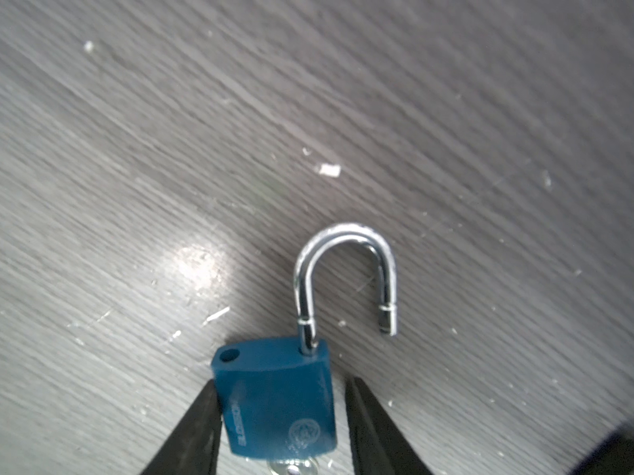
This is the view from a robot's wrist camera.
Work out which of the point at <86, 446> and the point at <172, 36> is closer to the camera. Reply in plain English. For the point at <86, 446> versus the point at <172, 36>, closer to the camera is the point at <172, 36>.
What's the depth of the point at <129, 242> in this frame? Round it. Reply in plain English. The depth of the point at <129, 242> is 3 inches.
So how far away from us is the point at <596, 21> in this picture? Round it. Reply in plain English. Along the camera's viewing axis, the point at <596, 21> is 3 inches out.
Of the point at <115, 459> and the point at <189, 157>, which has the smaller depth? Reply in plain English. Comparing how far the point at <115, 459> and the point at <189, 157> are from the camera, the nearer is the point at <189, 157>.
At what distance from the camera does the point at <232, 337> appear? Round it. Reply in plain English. Looking through the camera, the point at <232, 337> is about 4 inches away.
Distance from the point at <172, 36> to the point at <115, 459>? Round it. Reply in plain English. The distance of the point at <115, 459> from the point at <172, 36> is about 6 inches.
